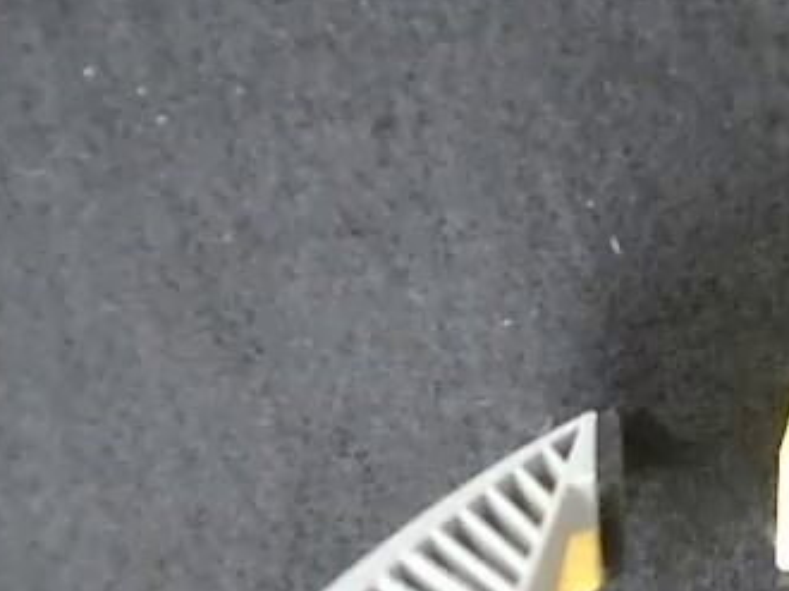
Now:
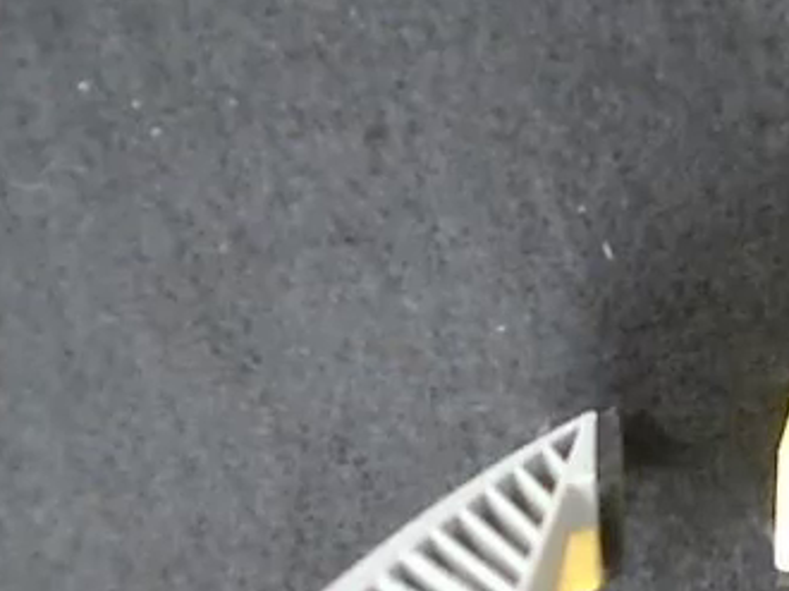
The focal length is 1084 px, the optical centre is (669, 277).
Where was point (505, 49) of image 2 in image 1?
[517, 41]
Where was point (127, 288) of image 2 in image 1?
[130, 276]
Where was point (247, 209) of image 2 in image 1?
[253, 199]
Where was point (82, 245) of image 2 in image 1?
[85, 232]
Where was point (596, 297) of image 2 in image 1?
[603, 293]
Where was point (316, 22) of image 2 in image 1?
[326, 11]
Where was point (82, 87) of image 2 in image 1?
[87, 73]
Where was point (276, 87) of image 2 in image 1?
[284, 76]
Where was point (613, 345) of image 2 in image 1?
[619, 341]
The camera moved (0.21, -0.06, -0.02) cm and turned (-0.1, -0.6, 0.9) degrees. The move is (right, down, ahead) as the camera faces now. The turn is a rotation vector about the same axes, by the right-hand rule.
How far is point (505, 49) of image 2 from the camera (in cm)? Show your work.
In image 1: (517, 41)
Lens distortion: small
With the camera's turn undone = (517, 41) rotated by (0.1, 0.6, -0.9) degrees = (525, 42)
Shift in x = 525 - 505 = 20 px
Pixels from centre = 525 - 669 = -144 px
Depth = (focal length × move right - pixels from centre × move ahead) / shift = (1084 × 0.21 - (-144) × (-0.02)) / 20 = (227.64 - 2.88) / 20 = 224.76 / 20 = 11.2 cm
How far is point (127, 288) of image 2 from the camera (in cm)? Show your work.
In image 1: (130, 276)
Lens distortion: small
With the camera's turn undone = (130, 276) rotated by (0.1, 0.6, -0.9) degrees = (144, 282)
Shift in x = 144 - 127 = 17 px
Pixels from centre = 144 - 669 = -525 px
Depth = (focal length × move right - pixels from centre × move ahead) / shift = (1084 × 0.21 - (-525) × (-0.02)) / 17 = (227.64 - 10.5) / 17 = 217.14 / 17 = 12.8 cm
